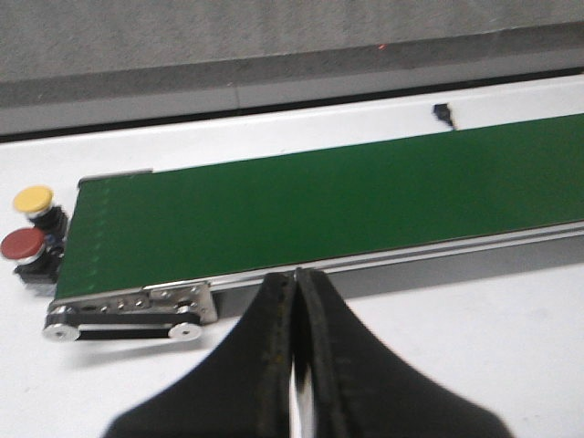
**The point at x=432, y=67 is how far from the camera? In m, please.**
0.645 m

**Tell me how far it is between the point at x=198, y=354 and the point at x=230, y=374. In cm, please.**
36.3 cm

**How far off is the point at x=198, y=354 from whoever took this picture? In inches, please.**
16.0 in

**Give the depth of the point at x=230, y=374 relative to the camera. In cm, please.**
7.1 cm

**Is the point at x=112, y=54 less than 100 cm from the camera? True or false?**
True

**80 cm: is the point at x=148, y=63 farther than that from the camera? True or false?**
False

